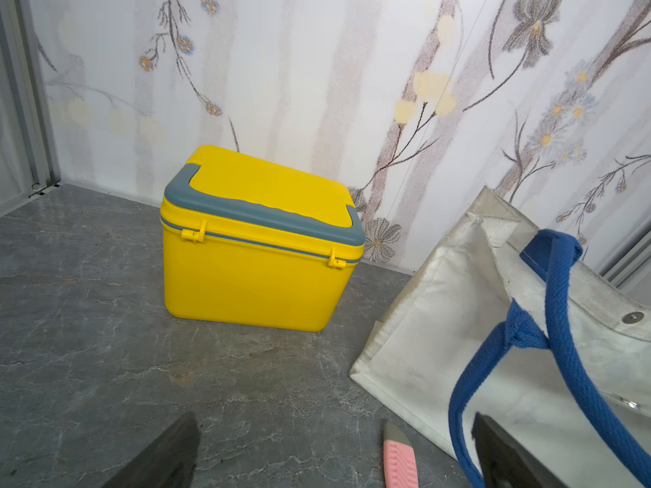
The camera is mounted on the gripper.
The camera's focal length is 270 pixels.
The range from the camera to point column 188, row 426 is 7.5 cm.
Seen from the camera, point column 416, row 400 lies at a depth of 29.2 cm.
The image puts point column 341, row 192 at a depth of 38.3 cm.
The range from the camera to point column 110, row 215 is 38.5 cm.
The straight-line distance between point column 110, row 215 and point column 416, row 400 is 44.8 cm.
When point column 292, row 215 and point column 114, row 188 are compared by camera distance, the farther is point column 114, row 188.
